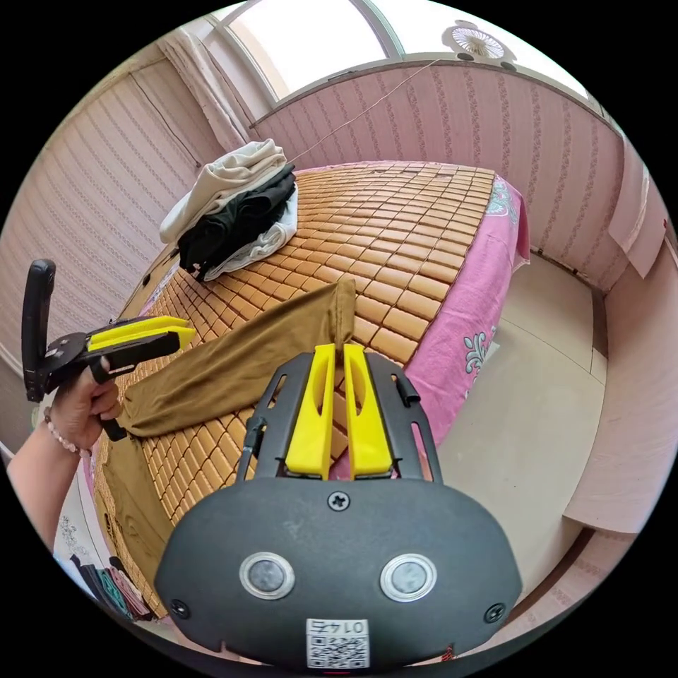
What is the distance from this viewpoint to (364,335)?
0.21 meters

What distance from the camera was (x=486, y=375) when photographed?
2.117 feet

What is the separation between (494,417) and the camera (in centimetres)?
57.1

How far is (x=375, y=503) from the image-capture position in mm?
42

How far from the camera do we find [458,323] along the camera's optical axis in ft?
0.62

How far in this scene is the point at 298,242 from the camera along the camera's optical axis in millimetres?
348

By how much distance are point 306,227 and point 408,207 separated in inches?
8.21

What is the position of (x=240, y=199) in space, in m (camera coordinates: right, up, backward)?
(-0.201, 0.291, -0.300)

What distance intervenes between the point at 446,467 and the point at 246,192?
3.191 ft

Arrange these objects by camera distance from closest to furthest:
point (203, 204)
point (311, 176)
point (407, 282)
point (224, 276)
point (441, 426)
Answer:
point (441, 426)
point (407, 282)
point (203, 204)
point (224, 276)
point (311, 176)

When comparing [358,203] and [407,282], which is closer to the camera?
[407,282]

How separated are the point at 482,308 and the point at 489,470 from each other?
675 mm

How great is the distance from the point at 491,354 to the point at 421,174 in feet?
2.26

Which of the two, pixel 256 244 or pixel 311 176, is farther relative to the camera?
pixel 311 176

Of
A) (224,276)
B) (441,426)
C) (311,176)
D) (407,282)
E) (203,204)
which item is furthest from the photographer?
(311,176)

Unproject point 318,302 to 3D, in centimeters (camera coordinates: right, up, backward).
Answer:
(-3.0, 5.6, -25.1)

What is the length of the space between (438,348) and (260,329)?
22.5 centimetres

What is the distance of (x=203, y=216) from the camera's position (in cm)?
29.5

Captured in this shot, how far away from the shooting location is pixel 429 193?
11.64 inches

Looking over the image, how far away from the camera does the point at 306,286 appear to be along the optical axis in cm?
27.8

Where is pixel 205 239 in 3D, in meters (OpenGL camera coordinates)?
(-0.284, 0.221, -0.320)

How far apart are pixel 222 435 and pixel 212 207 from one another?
41.9cm

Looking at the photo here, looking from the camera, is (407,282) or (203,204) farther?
(203,204)
